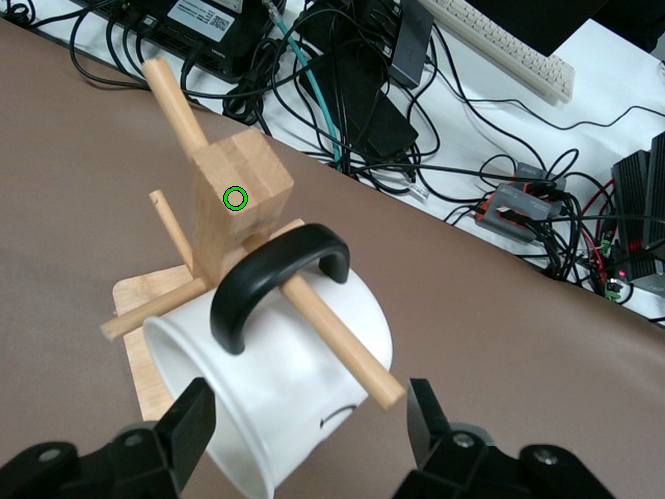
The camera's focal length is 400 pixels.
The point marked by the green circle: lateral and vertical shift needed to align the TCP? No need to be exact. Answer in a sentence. The alignment correction needed for the point marked by the green circle in the end effector's frame is 2 centimetres to the left and 8 centimetres up.
